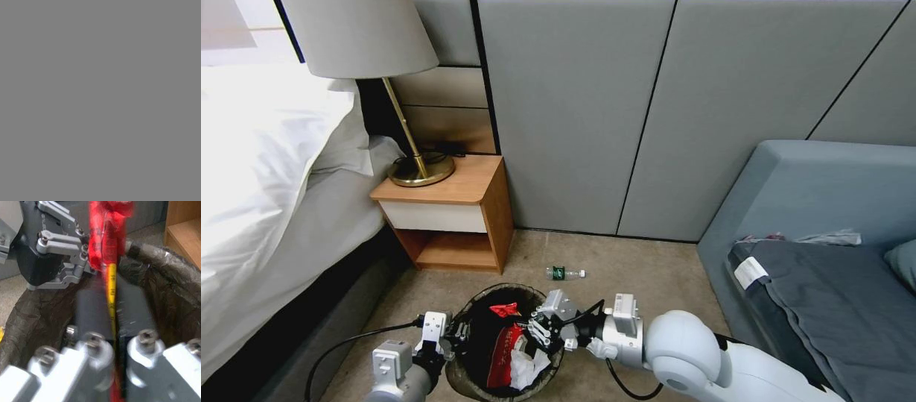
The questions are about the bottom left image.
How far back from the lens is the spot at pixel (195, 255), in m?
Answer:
0.771 meters
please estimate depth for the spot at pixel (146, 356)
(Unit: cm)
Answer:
9.6 centimeters
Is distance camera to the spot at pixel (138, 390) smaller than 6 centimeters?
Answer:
no
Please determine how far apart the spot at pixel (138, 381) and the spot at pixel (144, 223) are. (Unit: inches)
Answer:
36.6 inches
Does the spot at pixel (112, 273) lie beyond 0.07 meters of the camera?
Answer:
yes
